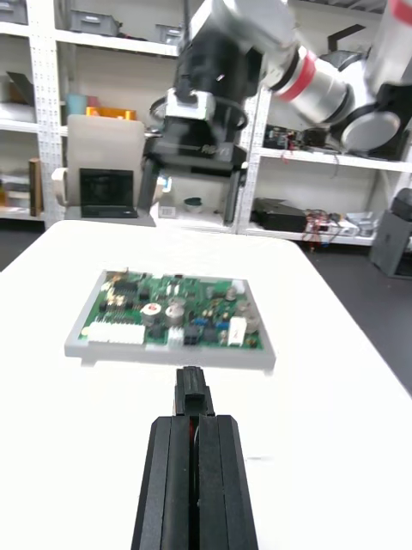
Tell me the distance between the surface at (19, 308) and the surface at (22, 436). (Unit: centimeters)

27.8 cm

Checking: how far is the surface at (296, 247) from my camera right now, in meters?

1.060 m

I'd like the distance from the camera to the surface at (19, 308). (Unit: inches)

23.3 in

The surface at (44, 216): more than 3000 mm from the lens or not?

nope

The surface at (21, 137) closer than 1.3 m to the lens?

nope

